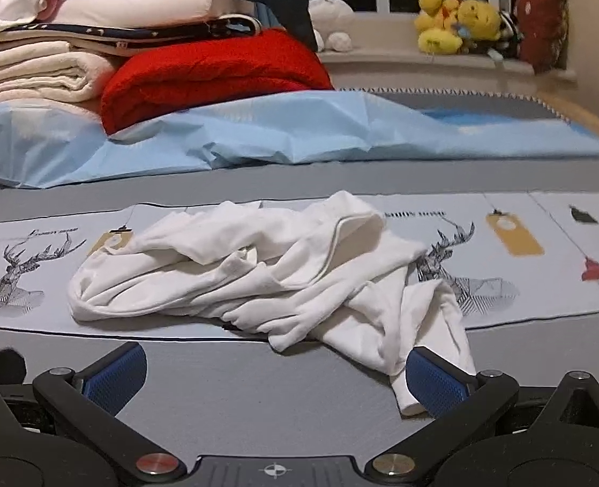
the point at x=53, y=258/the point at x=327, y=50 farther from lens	The point at x=327, y=50
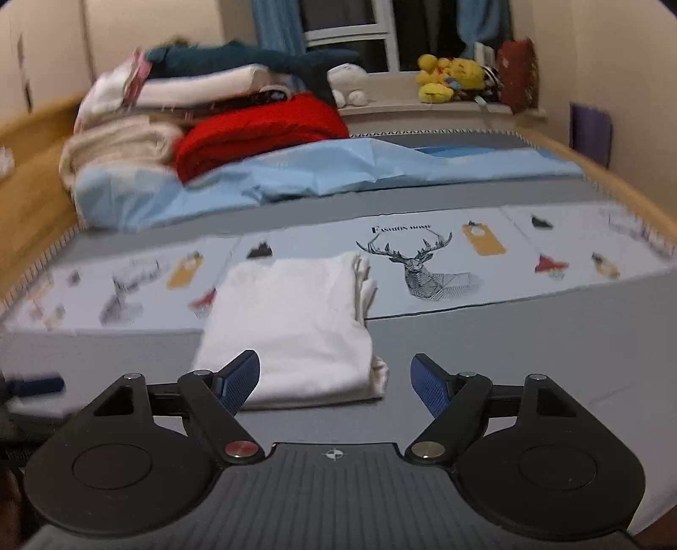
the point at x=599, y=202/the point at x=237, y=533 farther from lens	The point at x=599, y=202
